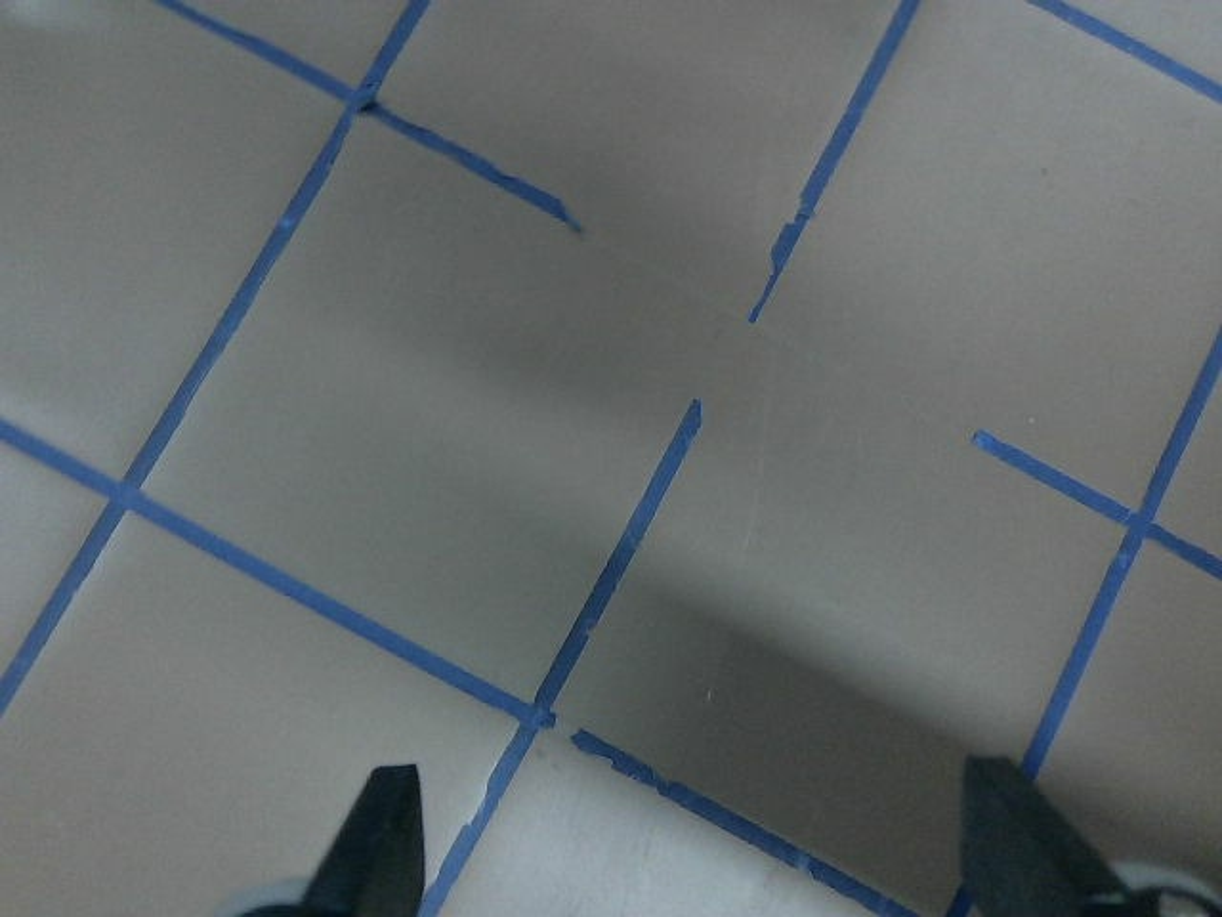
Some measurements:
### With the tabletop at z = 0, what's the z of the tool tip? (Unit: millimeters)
Approx. 302 mm.

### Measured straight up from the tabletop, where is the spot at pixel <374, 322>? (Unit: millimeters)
Approx. 0 mm.

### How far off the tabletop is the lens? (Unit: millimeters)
Approx. 467 mm.

